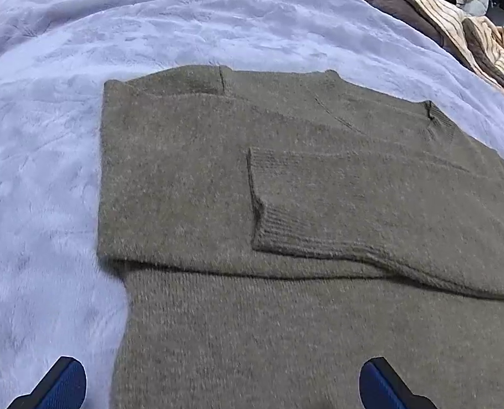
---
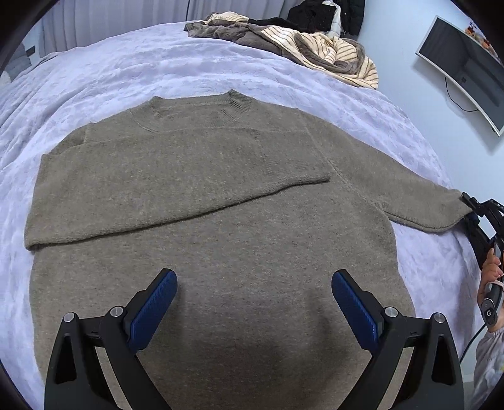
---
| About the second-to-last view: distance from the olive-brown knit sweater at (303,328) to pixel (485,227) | 19.8 cm |
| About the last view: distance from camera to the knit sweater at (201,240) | 15.6 cm |
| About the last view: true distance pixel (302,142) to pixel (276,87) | 13.5 cm |
